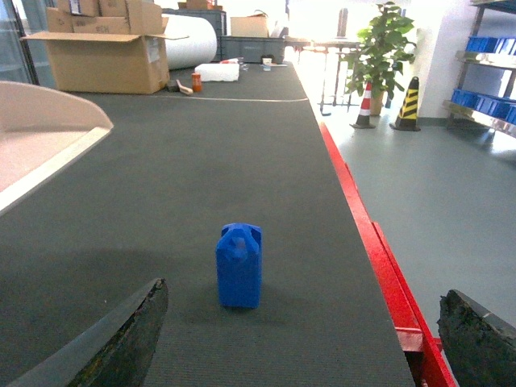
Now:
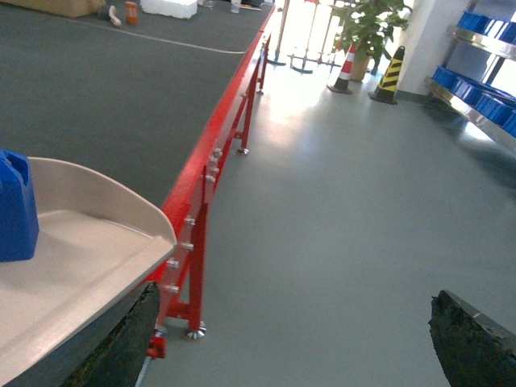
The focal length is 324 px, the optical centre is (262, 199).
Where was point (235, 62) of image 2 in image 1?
[304, 107]
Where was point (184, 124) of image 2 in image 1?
[308, 160]
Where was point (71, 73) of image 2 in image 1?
[185, 135]
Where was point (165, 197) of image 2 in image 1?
[349, 218]
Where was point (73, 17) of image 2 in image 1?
[151, 93]
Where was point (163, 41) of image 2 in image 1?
[234, 100]
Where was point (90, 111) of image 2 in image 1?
[225, 161]
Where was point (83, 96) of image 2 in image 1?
[209, 150]
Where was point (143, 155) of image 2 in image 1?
[298, 188]
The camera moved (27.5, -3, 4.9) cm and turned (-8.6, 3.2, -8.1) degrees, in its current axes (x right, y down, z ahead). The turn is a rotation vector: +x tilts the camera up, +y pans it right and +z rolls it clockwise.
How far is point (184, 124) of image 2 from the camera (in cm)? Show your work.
In image 1: (308, 160)
Lens distortion: small
Without the rotation = (308, 160) rotated by (8.6, -3.2, 8.1) degrees = (299, 116)
Shift in x = 299 - 184 = 115 px
Pixels from centre = 299 - 262 = 37 px
Depth = (focal length * move right - pixels from centre * move ahead) / shift = (324 * 27.5 - 37 * 4.9) / 115 = (8910 - 181.3) / 115 = 8728.7 / 115 = 75.9 cm
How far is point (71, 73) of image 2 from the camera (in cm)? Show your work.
In image 1: (185, 135)
Lens distortion: small
Without the rotation = (185, 135) rotated by (8.6, -3.2, 8.1) degrees = (176, 69)
Shift in x = 176 - 71 = 105 px
Pixels from centre = 176 - 262 = -86 px
Depth = (focal length * move right - pixels from centre * move ahead) / shift = (324 * 27.5 - (-86) * 4.9) / 105 = (8910 - (-421.4)) / 105 = 9331.4 / 105 = 88.9 cm
